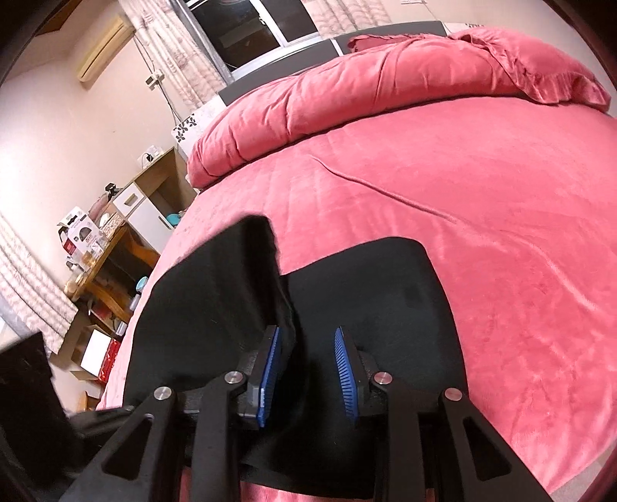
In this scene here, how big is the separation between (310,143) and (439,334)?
56.5cm

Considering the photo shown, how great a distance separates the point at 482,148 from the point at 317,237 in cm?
30.2

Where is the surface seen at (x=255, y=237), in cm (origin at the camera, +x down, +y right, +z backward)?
(-2.4, -3.8, -17.4)

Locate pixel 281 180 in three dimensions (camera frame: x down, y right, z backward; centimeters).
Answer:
(-17.9, -5.0, -45.3)

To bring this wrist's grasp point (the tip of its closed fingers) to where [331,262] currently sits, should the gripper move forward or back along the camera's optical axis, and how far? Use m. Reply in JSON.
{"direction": "forward", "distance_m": 0.055}

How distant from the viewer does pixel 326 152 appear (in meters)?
0.456

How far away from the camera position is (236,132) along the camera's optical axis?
59.5 cm

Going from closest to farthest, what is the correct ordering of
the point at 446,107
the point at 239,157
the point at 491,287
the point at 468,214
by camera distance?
the point at 491,287
the point at 468,214
the point at 446,107
the point at 239,157

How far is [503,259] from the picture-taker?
15.7 cm

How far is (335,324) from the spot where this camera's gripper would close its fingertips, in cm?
3.2

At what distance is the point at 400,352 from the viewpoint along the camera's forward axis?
12.6 centimetres

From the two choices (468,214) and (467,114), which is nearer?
(468,214)

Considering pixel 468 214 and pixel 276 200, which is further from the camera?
pixel 276 200

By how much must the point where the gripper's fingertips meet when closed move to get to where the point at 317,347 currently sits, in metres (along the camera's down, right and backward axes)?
(0.014, 0.006, -0.019)

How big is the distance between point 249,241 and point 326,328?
8.3cm

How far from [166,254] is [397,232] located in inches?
22.30

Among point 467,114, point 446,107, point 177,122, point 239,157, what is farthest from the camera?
point 177,122

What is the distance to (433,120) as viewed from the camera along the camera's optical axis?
37.9 cm

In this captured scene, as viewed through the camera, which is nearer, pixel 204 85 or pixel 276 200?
pixel 276 200

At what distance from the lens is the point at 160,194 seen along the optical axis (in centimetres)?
201.5

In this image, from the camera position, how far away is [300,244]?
0.290 m

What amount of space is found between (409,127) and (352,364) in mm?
492

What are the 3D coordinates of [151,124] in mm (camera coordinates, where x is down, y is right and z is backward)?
(-1359, -1451, -1559)

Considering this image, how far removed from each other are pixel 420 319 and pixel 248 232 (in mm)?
134

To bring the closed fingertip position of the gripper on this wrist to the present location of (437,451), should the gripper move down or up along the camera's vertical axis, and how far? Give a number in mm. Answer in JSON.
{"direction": "down", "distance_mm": 18}

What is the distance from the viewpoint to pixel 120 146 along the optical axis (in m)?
1.605

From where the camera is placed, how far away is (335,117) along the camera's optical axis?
0.537m
